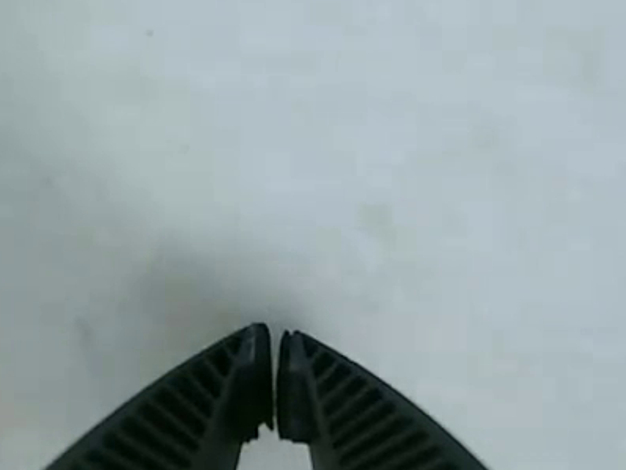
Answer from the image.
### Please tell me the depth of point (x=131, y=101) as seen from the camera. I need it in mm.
The camera is 110 mm from point (x=131, y=101).

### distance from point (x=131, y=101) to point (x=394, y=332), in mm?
approx 60 mm

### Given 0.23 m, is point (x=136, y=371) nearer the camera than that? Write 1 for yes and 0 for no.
1

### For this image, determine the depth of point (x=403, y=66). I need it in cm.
I'd estimate 11 cm.

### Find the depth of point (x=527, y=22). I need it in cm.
It's about 11 cm away.

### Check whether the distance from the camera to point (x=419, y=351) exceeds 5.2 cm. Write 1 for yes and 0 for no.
1

